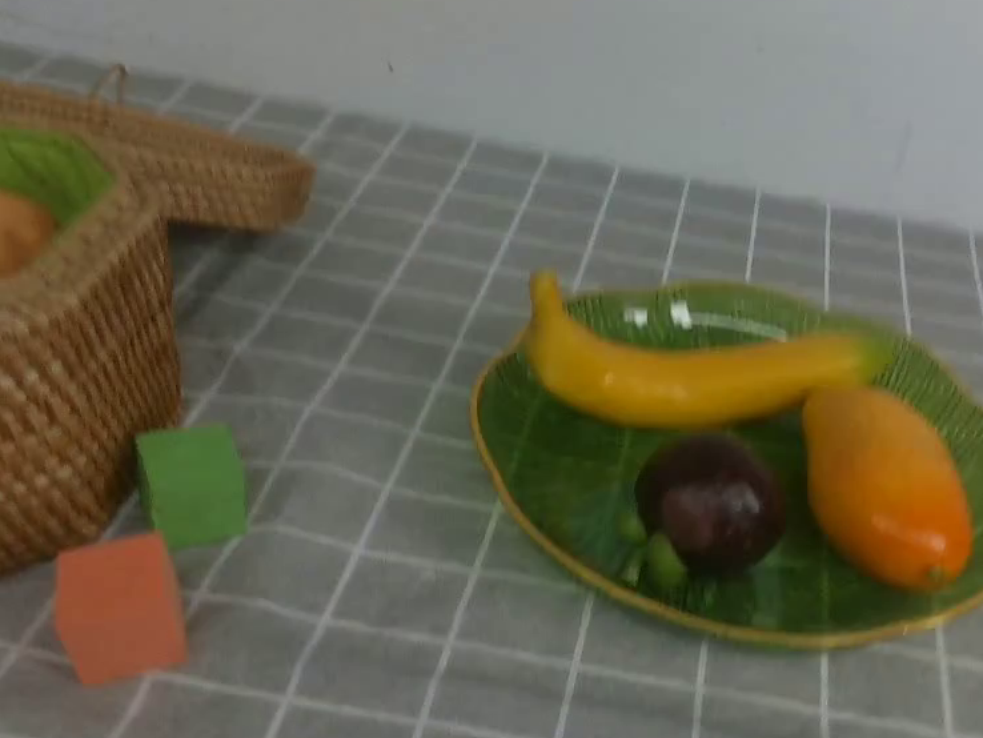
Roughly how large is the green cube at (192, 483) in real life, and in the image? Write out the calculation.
Real size ≈ 5.1 cm
Opposite edges: (185, 428), (200, 544)
Size in the image = √((200 - 185)² + (544 - 428)²) = 117 px
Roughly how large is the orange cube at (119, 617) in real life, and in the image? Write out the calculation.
Real size ≈ 5.0 cm
Opposite edges: (101, 543), (134, 674)
Size in the image = √((134 - 101)² + (674 - 543)²) = 135 px
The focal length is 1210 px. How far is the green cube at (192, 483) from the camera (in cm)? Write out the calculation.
Depth = focal length · real size / size in the image = 1210 · 5.1 / 117 = 52.7 cm
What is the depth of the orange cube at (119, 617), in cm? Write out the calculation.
Depth = focal length · real size / size in the image = 1210 · 5.0 / 135 = 44.8 cm
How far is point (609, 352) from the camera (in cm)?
59.4
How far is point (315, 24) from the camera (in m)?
0.828
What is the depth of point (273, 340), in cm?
63.2
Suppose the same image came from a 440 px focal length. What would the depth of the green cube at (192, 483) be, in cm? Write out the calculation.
Depth = focal length · real size / size in the image = 440 · 5.1 / 117 = 19.2 cm
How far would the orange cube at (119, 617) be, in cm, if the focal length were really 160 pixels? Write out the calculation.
Depth = focal length · real size / size in the image = 160 · 5.0 / 135 = 5.9 cm
